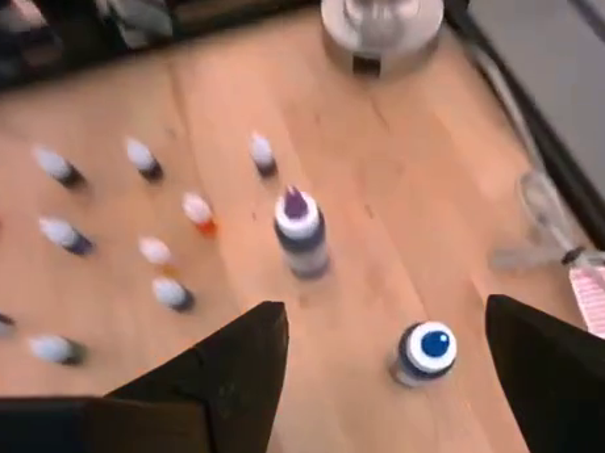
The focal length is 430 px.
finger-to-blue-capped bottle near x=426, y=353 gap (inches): 5.6
